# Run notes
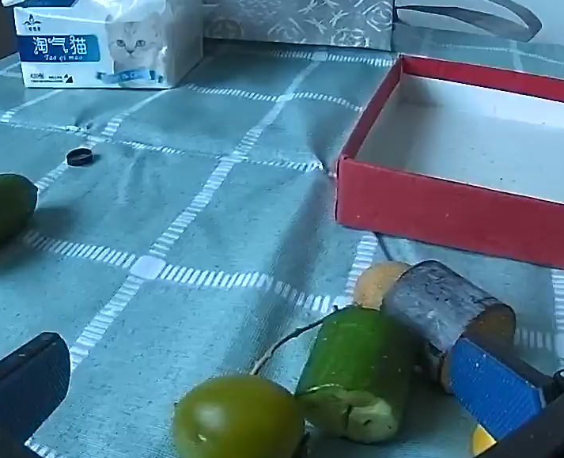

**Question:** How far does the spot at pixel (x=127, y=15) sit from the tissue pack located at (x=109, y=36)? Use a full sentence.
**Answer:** The 3D distance between the tissue pack located at (x=109, y=36) and the spot at pixel (x=127, y=15) comes to 0.022 m.

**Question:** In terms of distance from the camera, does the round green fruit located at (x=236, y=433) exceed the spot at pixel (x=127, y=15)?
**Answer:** no

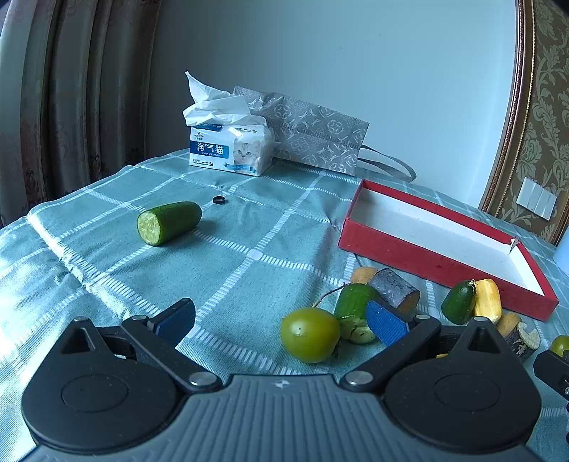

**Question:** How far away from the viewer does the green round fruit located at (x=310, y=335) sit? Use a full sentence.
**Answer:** The picture puts the green round fruit located at (x=310, y=335) at a depth of 0.143 m.

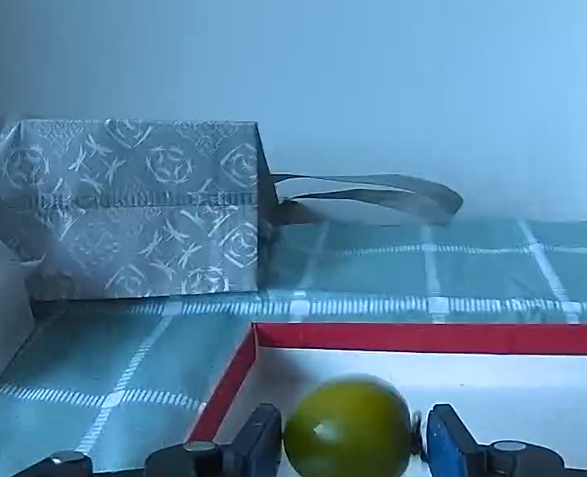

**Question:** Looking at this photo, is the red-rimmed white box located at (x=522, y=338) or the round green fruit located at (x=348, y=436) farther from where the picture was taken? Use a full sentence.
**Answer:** From the camera's viewpoint, the farther of the red-rimmed white box located at (x=522, y=338) and the round green fruit located at (x=348, y=436) is the red-rimmed white box.

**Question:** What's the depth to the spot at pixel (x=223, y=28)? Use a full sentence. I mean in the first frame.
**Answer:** The distance between the camera and the spot at pixel (x=223, y=28) comes out to 0.501 m.

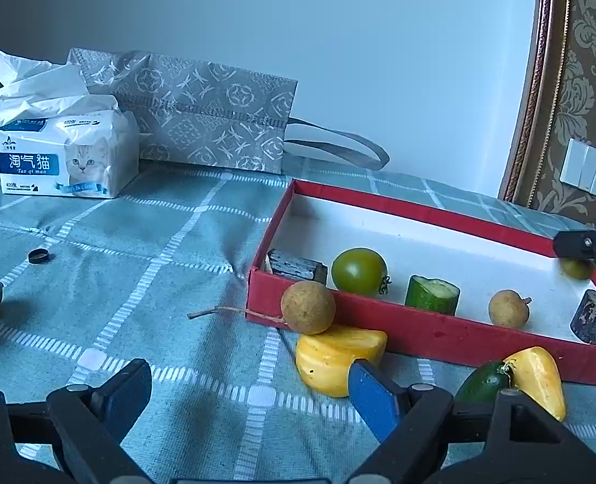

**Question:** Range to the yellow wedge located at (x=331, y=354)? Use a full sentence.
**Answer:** From where the picture was taken, the yellow wedge located at (x=331, y=354) is about 0.187 m away.

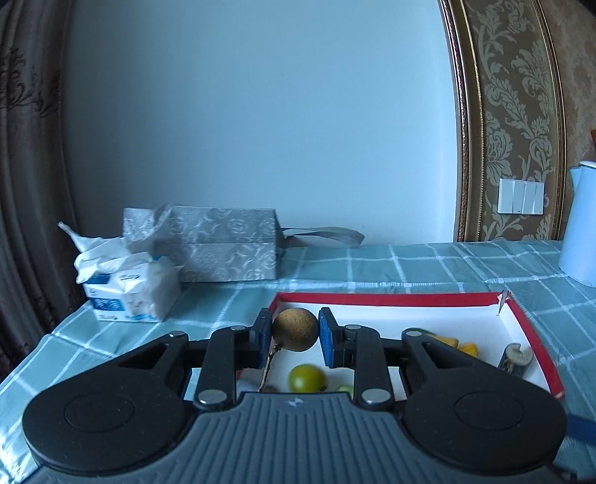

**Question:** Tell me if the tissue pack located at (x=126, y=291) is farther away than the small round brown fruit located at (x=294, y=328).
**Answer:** yes

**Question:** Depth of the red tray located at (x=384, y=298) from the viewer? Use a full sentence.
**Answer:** From the viewpoint of this photo, the red tray located at (x=384, y=298) is 0.333 m away.

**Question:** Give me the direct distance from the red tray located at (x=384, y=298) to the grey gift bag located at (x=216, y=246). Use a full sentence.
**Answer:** The grey gift bag located at (x=216, y=246) lies at a distance from the red tray located at (x=384, y=298) of about 0.277 m.

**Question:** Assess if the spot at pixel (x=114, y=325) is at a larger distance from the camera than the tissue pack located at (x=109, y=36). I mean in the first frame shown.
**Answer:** no

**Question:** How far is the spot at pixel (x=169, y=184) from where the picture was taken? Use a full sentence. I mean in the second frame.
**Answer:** Looking through the camera, the spot at pixel (x=169, y=184) is about 0.344 m away.

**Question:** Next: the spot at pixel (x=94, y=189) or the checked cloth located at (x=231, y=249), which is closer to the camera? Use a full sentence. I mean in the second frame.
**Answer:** Measured from the camera, the closer of the spot at pixel (x=94, y=189) and the checked cloth located at (x=231, y=249) is the checked cloth located at (x=231, y=249).

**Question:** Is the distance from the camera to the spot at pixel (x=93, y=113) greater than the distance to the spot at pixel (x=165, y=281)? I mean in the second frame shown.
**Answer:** yes

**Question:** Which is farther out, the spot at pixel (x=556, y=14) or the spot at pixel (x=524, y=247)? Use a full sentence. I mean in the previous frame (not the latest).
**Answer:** Looking at the spot at pixel (x=556, y=14) and the spot at pixel (x=524, y=247), the one further back is the spot at pixel (x=556, y=14).

